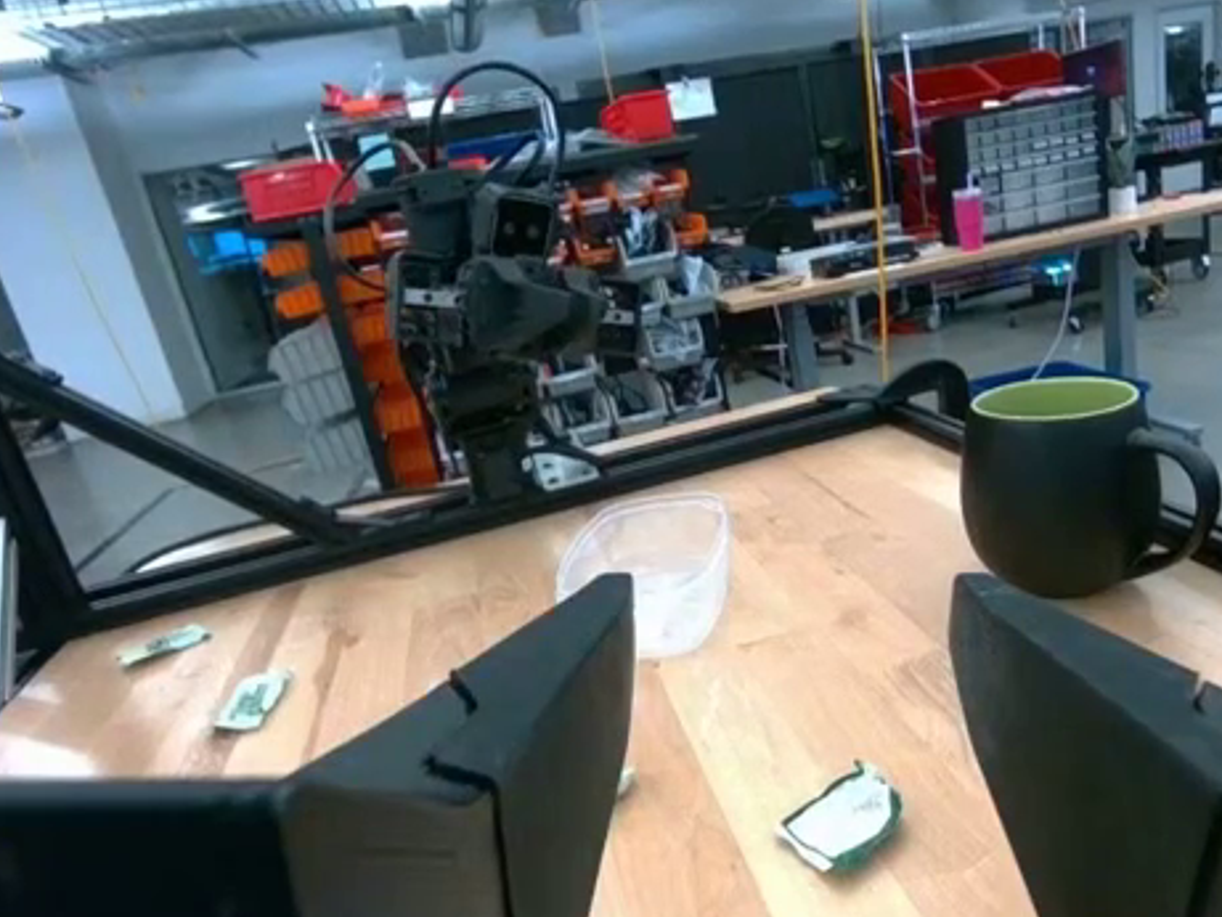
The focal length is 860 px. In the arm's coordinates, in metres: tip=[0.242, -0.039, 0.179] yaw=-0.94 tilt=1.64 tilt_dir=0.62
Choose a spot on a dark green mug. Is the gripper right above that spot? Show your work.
Dark green mug: pixel (1064, 446)
Spot straight below the gripper: below the image
Gap right in the image ≈ 0.150 m
Gap up in the image ≈ 0.309 m
Image right, in the arm's axes = (cos(yaw), sin(yaw)) = (cos(-0.94), sin(-0.94)) = (0.590, -0.808)
Image up, in the arm's axes = (-sin(yaw), cos(yaw)) = (0.808, 0.590)
Move = gap right × image right + gap up × image up = 0.150 × (0.590, -0.808) + 0.309 × (0.808, 0.590) = (0.338, 0.061) m
Target = tip + move = (0.242, -0.039) + (0.338, 0.061) = (0.580, 0.022) m
Distance to move = √(0.338² + 0.061²) = 0.343 m
Lined up (within 0.02 m)? 0.343 ≥ 0.02, so no
